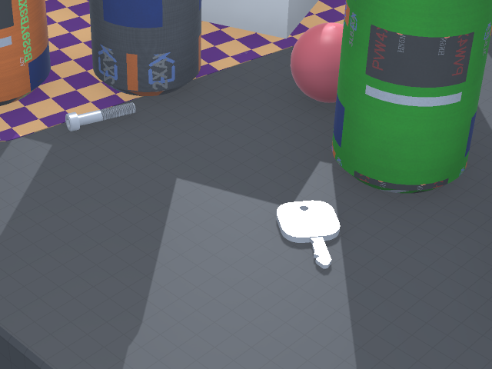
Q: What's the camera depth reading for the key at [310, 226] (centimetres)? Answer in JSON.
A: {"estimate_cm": 47.5}
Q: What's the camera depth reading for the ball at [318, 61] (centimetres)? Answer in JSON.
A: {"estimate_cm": 54.5}
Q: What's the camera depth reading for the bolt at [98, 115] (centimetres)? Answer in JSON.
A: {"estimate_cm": 54.1}
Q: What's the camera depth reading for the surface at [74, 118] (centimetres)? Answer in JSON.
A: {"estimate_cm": 53.4}
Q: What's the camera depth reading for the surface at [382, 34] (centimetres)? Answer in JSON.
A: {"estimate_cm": 45.6}
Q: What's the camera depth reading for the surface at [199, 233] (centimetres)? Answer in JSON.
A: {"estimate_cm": 47.3}
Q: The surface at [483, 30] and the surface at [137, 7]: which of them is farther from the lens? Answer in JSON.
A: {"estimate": "surface at [137, 7]"}
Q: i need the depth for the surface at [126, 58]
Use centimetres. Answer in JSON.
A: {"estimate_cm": 55.1}
